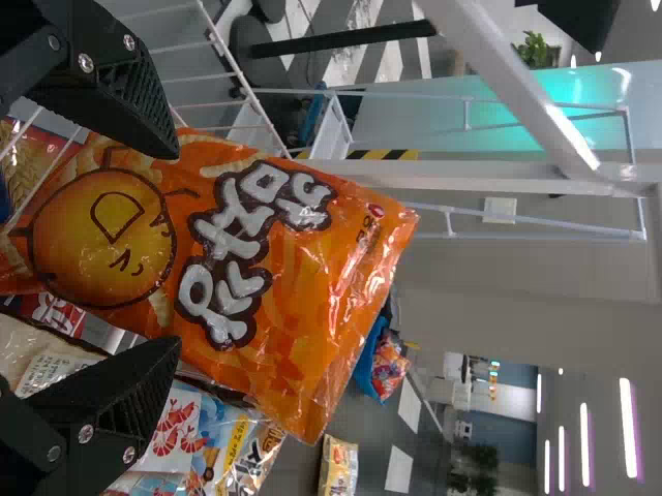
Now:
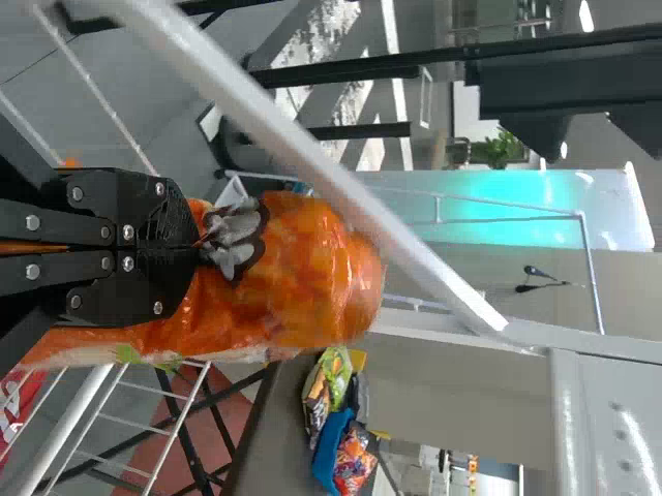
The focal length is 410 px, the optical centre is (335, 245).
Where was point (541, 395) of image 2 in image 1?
[574, 297]
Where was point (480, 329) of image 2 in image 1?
[574, 170]
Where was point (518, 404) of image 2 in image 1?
[550, 307]
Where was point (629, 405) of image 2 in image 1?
out of view
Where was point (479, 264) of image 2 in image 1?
hidden
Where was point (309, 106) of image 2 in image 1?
[322, 14]
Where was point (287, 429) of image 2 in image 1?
hidden
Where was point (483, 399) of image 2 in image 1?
[515, 304]
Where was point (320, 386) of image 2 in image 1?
hidden
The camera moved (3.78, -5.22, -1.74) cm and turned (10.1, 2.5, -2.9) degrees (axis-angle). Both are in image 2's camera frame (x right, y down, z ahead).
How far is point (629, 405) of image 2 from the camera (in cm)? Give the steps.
In image 1: out of view, so can't triangulate
Estimated depth ≈ 23.0 cm
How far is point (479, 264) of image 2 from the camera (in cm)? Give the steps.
In image 1: hidden, so can't triangulate
Estimated depth ≈ 174.7 cm
